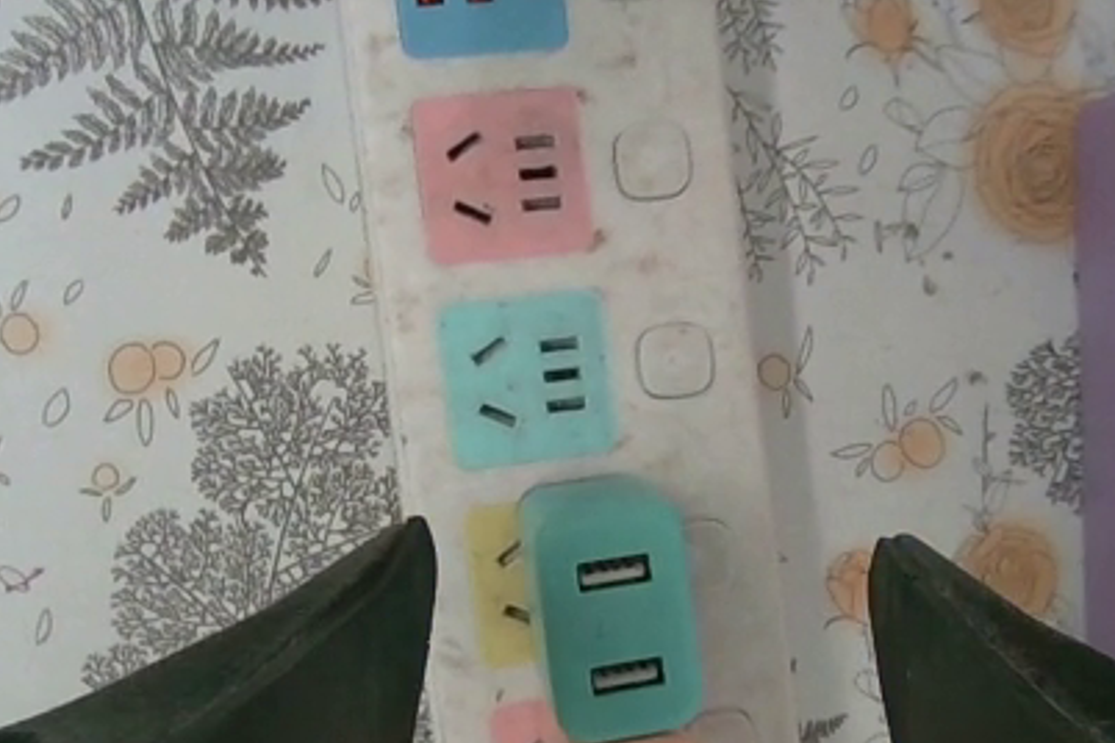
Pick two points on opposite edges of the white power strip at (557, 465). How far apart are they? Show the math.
True span ≈ 7.5 cm
Edges: (402, 485), (760, 441)
Span in pixels = √((760 - 402)² + (485 - 441)²) = 361 px
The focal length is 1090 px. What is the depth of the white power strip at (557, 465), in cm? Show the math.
Depth = focal length · true span / span in pixels = 1090 · 7.5 / 361 = 22.6 cm
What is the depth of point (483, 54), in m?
0.221
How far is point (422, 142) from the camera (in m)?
0.220
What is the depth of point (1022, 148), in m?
0.276
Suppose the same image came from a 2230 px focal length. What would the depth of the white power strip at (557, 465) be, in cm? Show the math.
Depth = focal length · true span / span in pixels = 2230 · 7.5 / 361 = 46.3 cm
